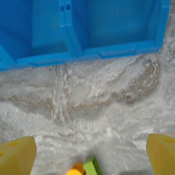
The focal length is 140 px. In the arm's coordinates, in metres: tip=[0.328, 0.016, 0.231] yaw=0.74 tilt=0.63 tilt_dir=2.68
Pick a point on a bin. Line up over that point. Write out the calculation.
Bin: pixel (118, 51)
Where the gripper would land: (116, 118)
Offset right in the picture ≈ 0.013 m
Offset up in the picture ≈ 0.125 m
Picture right, in the arm's axes = (cos(yaw), sin(yaw)) = (cos(0.74), sin(0.74)) = (0.738, 0.674)
Picture up, in the arm's axes = (-sin(yaw), cos(yaw)) = (-0.674, 0.738)
Move = offset right × picture right + offset up × picture up = 0.013 × (0.738, 0.674) + 0.125 × (-0.674, 0.738) = (-0.075, 0.101) m
Goal = tip + move = (0.328, 0.016) + (-0.075, 0.101) = (0.253, 0.117) m
Distance to move = √((-0.075)² + 0.101²) = 0.126 m
Lined up before moving (within 0.02 m)? 0.126 ≥ 0.02, so no
